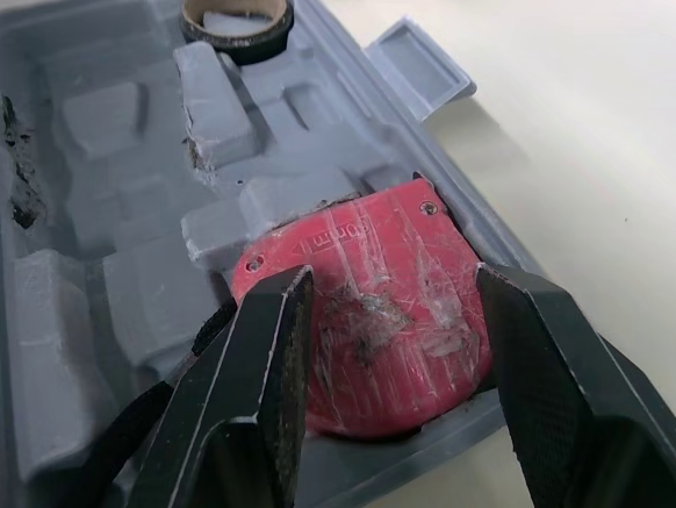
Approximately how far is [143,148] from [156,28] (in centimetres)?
6.3

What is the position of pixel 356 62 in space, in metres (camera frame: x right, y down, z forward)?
(0.006, -0.063, 0.150)

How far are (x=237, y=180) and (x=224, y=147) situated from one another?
0.52 inches

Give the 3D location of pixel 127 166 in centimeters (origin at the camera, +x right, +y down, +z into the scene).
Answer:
(-6.3, -2.6, 13.7)

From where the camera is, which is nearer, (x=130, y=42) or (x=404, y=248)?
(x=404, y=248)

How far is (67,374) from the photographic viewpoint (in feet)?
0.324

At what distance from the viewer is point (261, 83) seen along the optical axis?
0.155 m

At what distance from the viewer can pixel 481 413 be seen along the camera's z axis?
91mm

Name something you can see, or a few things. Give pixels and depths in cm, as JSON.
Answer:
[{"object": "red tape measure", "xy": [367, 272], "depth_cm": 10.3}]

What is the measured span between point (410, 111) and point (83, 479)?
0.118 meters

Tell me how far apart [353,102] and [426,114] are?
0.084ft

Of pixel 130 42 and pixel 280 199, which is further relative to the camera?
pixel 130 42

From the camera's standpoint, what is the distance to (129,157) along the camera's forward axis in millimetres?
139

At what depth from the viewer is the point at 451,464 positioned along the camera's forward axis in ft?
0.297

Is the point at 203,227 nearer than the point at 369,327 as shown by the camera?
No

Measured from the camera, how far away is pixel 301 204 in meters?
0.121

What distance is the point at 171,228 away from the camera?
0.409 ft

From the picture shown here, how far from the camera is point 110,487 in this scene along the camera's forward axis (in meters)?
0.089
